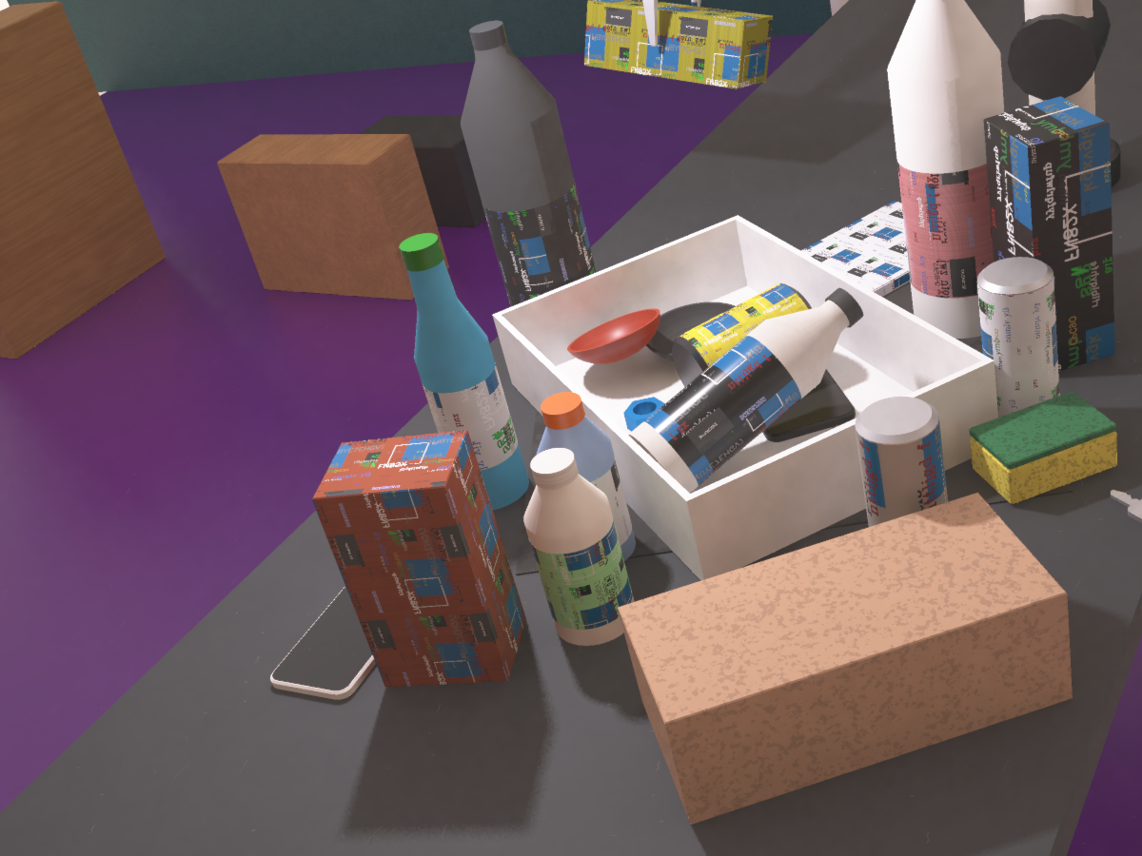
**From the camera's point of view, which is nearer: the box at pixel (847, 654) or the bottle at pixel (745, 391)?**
the box

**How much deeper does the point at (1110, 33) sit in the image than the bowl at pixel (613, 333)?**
~0.43 m

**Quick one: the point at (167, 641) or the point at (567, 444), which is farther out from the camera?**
the point at (167, 641)

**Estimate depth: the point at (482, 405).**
~1.11 m

